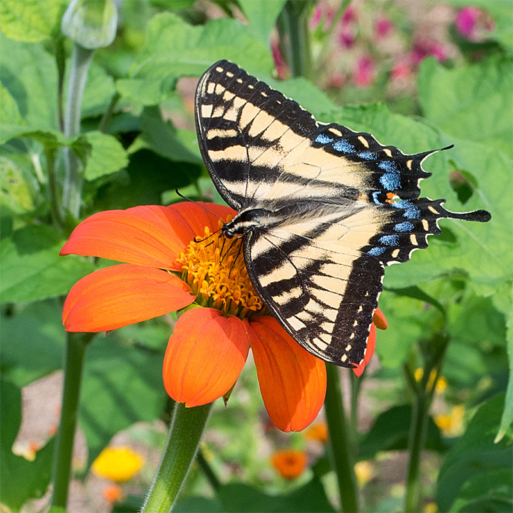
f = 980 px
If I drew a straight line from the butterfly at <313, 209> to the green stem at <68, 415>, how long would it be? Give it in mm. Just the number.
=> 94
If I drew a straight line from point <118, 374> to the orange flower at <206, 300>, how long would it be? Give it in mm. Just the number.
=> 107
If I drew a straight line from point <209, 104> to point <246, 54>, how long would it be? Give it in mm. Just the number.
=> 27
Order the orange flower at <206, 300> and the green stem at <68, 415> by distance to the camera: which is closest?
=> orange flower
What's the depth to point <209, 104>? Give it in mm. Just the number.
=> 253
Which is the more faraway one, point <487, 137> or point <246, 54>?
=> point <487, 137>
Compute the depth of the butterfly at <313, 209> in camera coordinates. Give it in mm. Just the number.
=> 251
